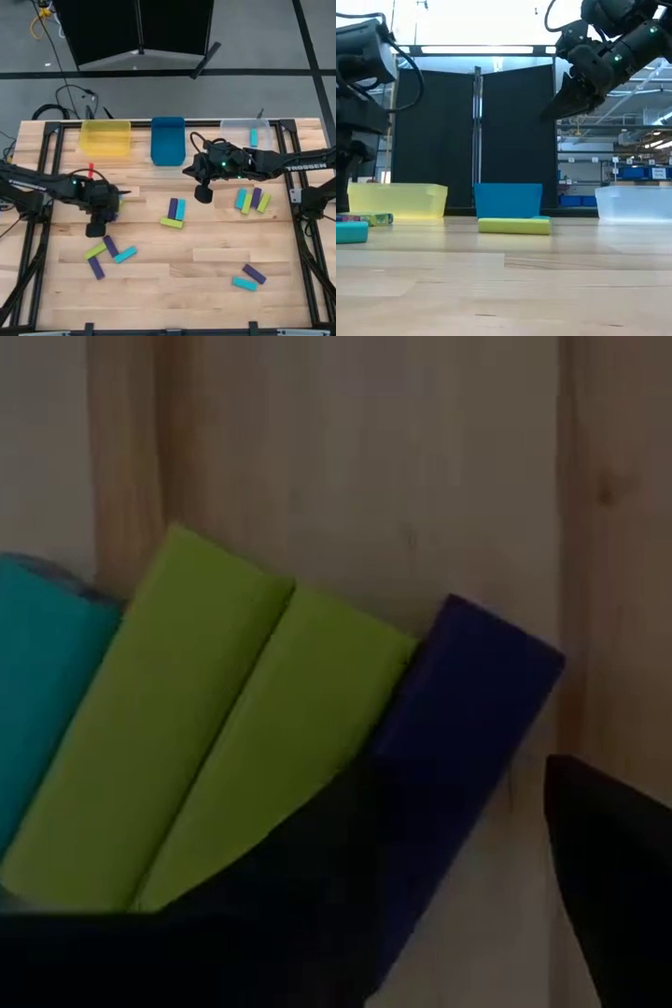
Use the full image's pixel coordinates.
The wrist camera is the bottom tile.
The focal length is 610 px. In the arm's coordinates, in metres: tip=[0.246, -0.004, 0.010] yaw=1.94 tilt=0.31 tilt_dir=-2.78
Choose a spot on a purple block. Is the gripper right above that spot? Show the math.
Purple block: pixel (452, 717)
Where the gripper would land: (467, 783)
Offset right in the image ≈ -0.003 m
Offset up in the image ≈ 0.012 m
Image right, in the arm's axes = (cos(yaw), sin(yaw)) = (cos(1.94), sin(1.94)) = (-0.361, 0.933)
Image up, in the arm's axes = (-sin(yaw), cos(yaw)) = (-0.933, -0.361)
Move = offset right × image right + offset up × image up = -0.003 × (-0.361, 0.933) + 0.012 × (-0.933, -0.361) = (-0.010, -0.007) m
Target = tip + move = (0.246, -0.004) + (-0.010, -0.007) = (0.236, -0.011) m
Distance to move = √((-0.010)² + (-0.007)²) = 0.012 m
Lined up (within 0.02 m)? 0.012 < 0.02, so yes
